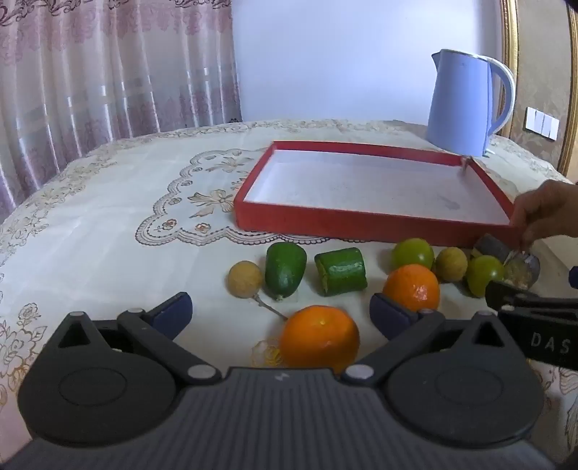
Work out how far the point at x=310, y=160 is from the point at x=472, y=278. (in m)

Straight line: 0.287 m.

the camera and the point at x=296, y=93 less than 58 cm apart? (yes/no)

No

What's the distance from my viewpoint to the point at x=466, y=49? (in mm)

Close to 707 mm.

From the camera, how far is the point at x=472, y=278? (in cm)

Its depth is about 17.5 cm.

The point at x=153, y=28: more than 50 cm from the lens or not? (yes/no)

Yes

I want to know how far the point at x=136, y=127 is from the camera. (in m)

It's about 0.890 m away.

